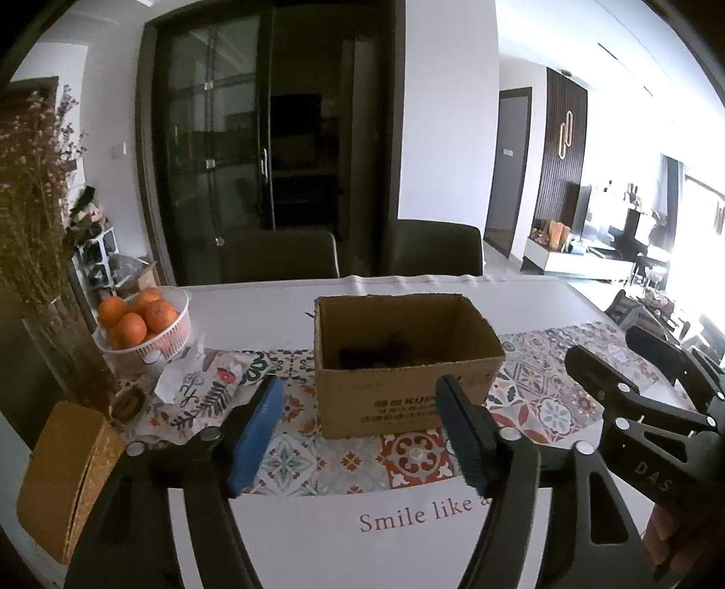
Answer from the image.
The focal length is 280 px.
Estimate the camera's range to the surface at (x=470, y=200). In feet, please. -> 5.0 feet from the camera.
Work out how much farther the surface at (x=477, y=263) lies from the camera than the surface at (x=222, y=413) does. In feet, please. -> Something like 2.0 feet.
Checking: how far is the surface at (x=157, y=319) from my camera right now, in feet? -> Approximately 1.4 feet.
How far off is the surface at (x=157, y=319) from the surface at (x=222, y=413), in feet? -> Roughly 0.8 feet.
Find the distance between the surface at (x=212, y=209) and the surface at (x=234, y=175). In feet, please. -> approx 0.9 feet
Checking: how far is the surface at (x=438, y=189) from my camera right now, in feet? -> Roughly 4.8 feet from the viewpoint.
